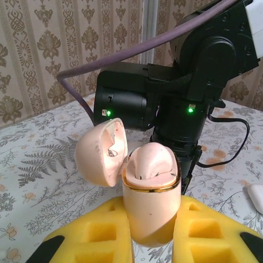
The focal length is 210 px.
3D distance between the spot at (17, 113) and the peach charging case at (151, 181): 23.7 in
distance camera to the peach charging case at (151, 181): 2.8 in
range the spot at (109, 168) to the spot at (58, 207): 12.0 in
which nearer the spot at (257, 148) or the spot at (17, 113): The spot at (257, 148)
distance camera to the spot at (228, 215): 13.2 in
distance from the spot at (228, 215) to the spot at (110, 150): 12.7 in
